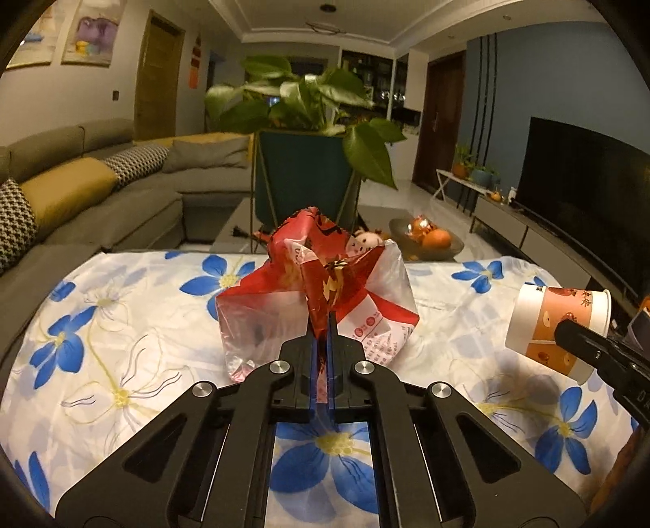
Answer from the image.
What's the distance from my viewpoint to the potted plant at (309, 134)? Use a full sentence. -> The estimated depth of the potted plant at (309, 134) from the camera is 0.291 meters.
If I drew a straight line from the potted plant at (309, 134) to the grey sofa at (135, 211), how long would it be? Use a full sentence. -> As the crow flies, the potted plant at (309, 134) to the grey sofa at (135, 211) is 0.942 meters.
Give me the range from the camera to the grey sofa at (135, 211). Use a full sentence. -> The image puts the grey sofa at (135, 211) at a depth of 0.821 meters.
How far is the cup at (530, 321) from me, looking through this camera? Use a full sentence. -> By my estimate, the cup at (530, 321) is 0.126 meters from the camera.
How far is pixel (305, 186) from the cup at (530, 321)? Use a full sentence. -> A straight line from pixel (305, 186) to the cup at (530, 321) would be 0.310 meters long.
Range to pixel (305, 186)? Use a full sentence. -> Along the camera's viewing axis, pixel (305, 186) is 0.338 meters out.
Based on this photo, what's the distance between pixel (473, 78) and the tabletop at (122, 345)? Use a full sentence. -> The segment joining pixel (473, 78) and the tabletop at (122, 345) has a length of 3.688 meters.
